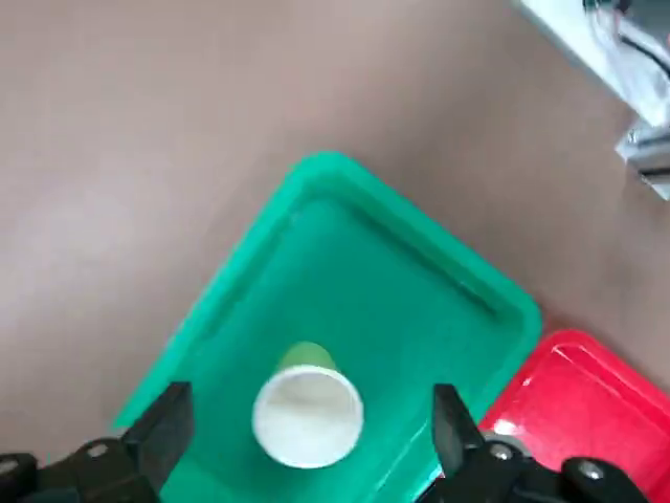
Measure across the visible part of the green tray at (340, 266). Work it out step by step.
True span ≈ 25.3 cm
Edges: (206, 291), (437, 462)
Apparent span = √((437 − 206)² + (462 − 291)²) = 287 px
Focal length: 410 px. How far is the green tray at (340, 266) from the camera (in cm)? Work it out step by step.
Depth = focal length × true span ÷ apparent span = 410 × 25.3 ÷ 287 = 36.1 cm
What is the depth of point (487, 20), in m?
0.35
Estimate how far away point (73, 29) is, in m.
0.33
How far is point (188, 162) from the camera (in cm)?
34.5
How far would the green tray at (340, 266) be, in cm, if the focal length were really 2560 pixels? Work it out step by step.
Depth = focal length × true span ÷ apparent span = 2560 × 25.3 ÷ 287 = 225.7 cm
